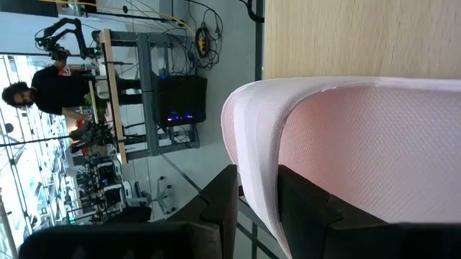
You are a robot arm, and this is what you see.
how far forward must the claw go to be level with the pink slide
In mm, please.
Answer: approximately 18 millimeters
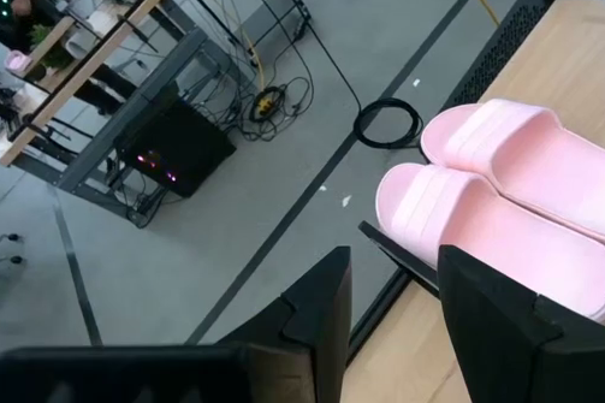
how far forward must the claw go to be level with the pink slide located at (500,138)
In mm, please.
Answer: approximately 266 millimeters
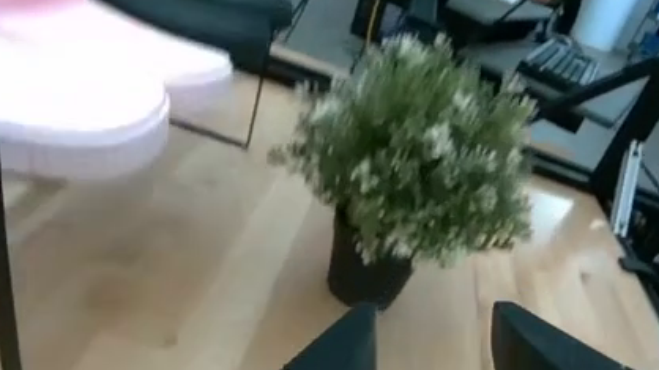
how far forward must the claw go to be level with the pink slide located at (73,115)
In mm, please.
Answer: approximately 128 millimeters
